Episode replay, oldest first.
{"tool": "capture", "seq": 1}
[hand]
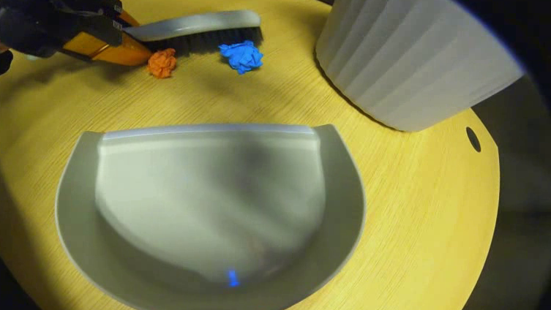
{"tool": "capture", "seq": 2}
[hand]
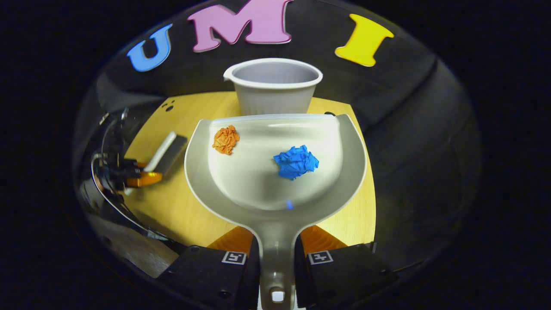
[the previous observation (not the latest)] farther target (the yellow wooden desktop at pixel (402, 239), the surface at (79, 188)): The yellow wooden desktop at pixel (402, 239).
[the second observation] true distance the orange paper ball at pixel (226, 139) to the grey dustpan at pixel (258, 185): 87 millimetres.
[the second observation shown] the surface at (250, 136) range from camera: 191 millimetres.
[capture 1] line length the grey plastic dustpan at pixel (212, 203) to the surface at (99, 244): 93 millimetres.
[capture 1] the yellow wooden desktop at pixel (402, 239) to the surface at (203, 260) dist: 223 millimetres.
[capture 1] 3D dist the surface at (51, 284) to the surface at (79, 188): 132 millimetres.
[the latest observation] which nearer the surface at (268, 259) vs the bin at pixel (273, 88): The surface at (268, 259).
